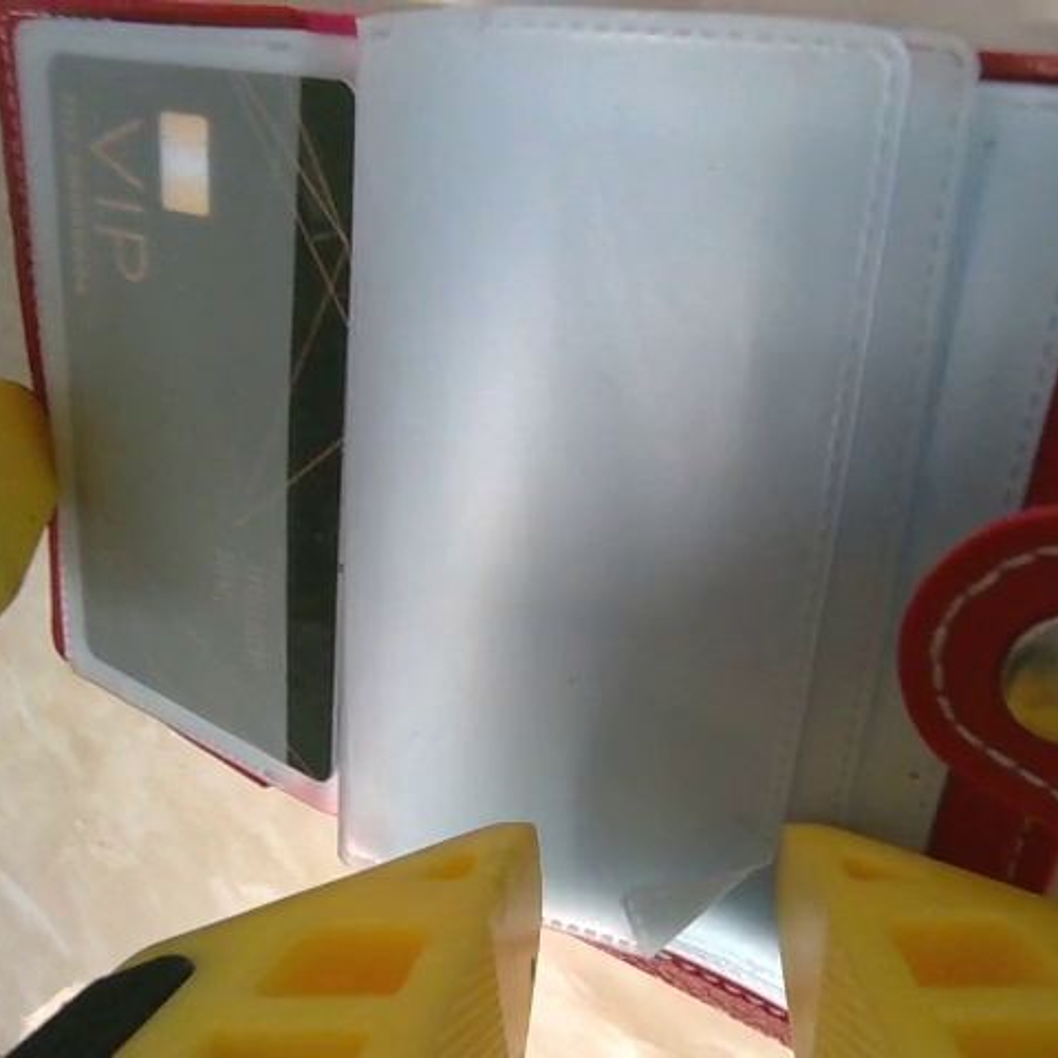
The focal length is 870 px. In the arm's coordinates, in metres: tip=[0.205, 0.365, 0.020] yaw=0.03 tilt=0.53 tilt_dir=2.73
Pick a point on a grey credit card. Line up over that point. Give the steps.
Grey credit card: pixel (201, 177)
Going straight down, the gripper lands at: (661, 864)
Error right in the picture ≈ -0.059 m
Error up in the picture ≈ 0.074 m
Picture right, in the arm's axes = (cos(yaw), sin(yaw)) = (cos(0.03), sin(0.03)) = (1.000, 0.030)
Picture up, in the arm's axes = (-sin(yaw), cos(yaw)) = (-0.030, 1.000)
Move = error right × picture right + error up × picture up = -0.059 × (1.000, 0.030) + 0.074 × (-0.030, 1.000) = (-0.061, 0.072) m
New position = tip + move = (0.205, 0.365) + (-0.061, 0.072) = (0.144, 0.437) m
Length of the move = √((-0.061)² + 0.072²) = 0.094 m
Lined up already (within 0.02 m)? 0.094 ≥ 0.02, so no
